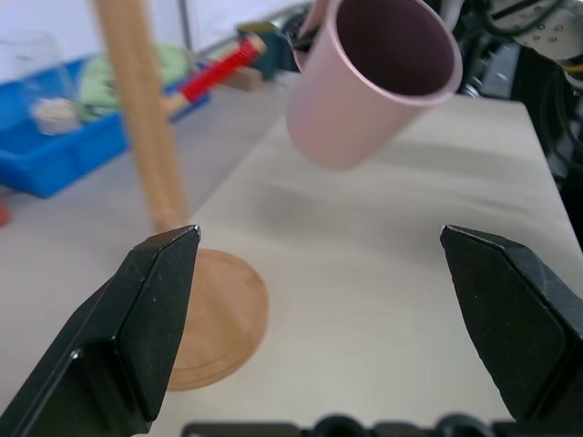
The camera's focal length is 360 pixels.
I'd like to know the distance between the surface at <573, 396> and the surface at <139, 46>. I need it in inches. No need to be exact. 7
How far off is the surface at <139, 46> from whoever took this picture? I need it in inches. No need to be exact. 6
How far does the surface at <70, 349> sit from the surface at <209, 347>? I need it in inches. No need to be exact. 8
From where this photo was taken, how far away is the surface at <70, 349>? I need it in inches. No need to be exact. 2
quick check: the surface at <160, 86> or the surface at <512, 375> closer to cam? surface at <512, 375>
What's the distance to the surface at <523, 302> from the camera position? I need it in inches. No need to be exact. 3
